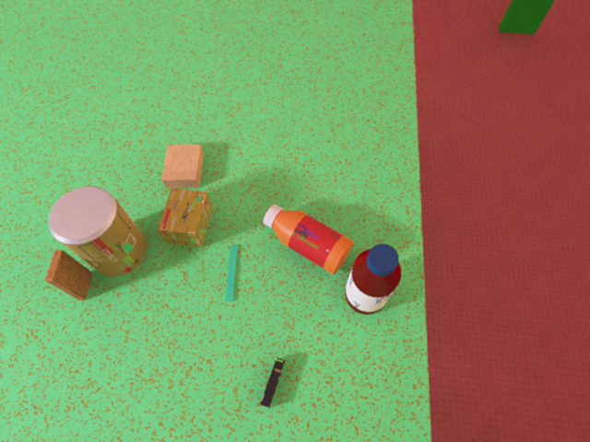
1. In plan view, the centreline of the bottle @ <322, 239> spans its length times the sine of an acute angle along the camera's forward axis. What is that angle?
34°
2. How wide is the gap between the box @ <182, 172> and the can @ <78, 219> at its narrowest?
0.073 m
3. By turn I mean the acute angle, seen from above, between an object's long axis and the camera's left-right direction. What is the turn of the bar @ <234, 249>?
89°
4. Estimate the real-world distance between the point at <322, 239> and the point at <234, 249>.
0.124 m
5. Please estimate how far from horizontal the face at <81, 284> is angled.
90°
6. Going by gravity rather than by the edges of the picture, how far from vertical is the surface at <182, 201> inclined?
90°
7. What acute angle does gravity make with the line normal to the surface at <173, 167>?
0°
